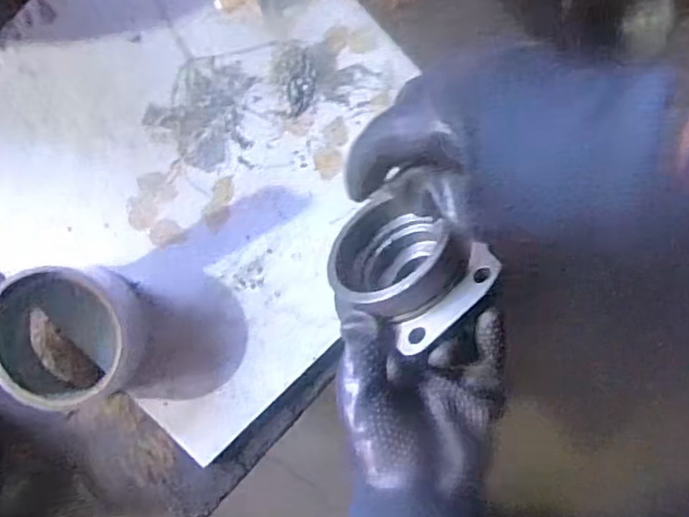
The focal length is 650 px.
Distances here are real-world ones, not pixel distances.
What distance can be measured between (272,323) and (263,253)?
1.94 inches

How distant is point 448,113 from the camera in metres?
0.264

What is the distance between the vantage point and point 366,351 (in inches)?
14.06

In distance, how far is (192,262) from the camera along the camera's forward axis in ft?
1.498

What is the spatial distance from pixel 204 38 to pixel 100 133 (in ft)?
0.307

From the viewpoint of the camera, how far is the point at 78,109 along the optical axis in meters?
0.462

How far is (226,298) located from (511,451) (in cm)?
42.5

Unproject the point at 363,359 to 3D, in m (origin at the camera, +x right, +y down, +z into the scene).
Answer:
(0.011, 0.056, 0.355)

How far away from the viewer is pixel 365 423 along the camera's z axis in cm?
34.2

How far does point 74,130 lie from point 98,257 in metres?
0.085

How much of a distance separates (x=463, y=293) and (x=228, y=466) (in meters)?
0.227

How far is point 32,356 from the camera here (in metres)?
0.455

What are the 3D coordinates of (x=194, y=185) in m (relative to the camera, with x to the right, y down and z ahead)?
(-0.101, -0.047, 0.459)

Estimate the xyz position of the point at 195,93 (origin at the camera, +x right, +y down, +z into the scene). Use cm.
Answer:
(-9.8, -10.8, 46.0)

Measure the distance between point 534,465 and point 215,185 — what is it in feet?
1.597

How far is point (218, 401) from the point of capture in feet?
1.502

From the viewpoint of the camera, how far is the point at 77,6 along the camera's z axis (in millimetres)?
465

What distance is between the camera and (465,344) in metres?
0.353
